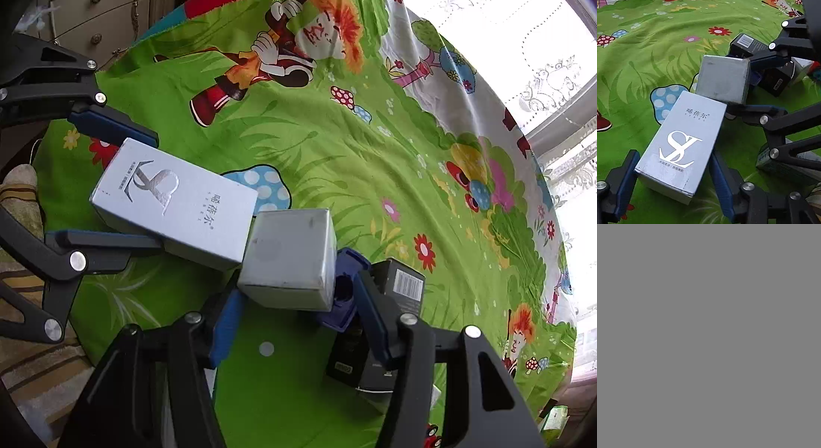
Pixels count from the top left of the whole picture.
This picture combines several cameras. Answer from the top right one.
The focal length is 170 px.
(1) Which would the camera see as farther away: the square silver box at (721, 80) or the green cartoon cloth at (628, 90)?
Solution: The green cartoon cloth.
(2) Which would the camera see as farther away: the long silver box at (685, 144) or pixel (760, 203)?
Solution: The long silver box at (685, 144).
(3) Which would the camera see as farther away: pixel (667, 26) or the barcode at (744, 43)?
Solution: Pixel (667, 26).
